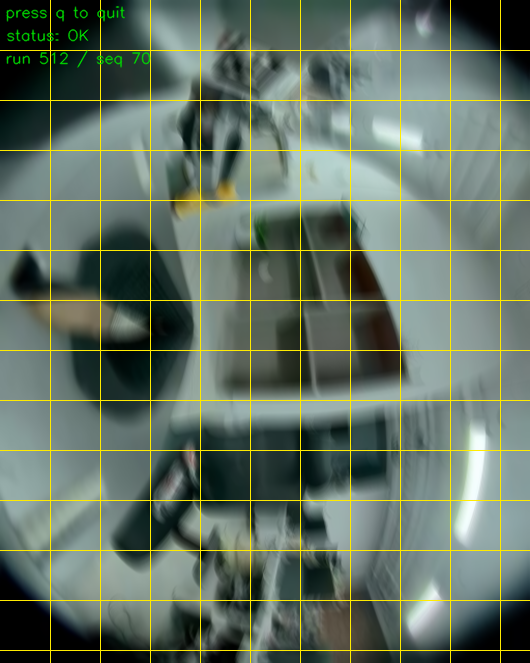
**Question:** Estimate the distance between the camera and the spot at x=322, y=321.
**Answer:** approx. 57.4 cm

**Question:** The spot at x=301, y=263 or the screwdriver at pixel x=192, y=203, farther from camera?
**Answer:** the spot at x=301, y=263

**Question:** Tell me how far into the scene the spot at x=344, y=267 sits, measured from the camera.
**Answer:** approx. 68.0 cm

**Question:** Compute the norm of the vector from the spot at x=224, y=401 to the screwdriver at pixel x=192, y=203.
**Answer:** approx. 48.9 cm

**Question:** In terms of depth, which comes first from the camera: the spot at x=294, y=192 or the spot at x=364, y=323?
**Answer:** the spot at x=364, y=323

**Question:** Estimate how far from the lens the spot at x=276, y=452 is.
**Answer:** approx. 62.3 cm

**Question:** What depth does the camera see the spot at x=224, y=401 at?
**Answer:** approx. 45.1 cm

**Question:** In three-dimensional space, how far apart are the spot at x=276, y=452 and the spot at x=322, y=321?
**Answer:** approx. 62.5 cm

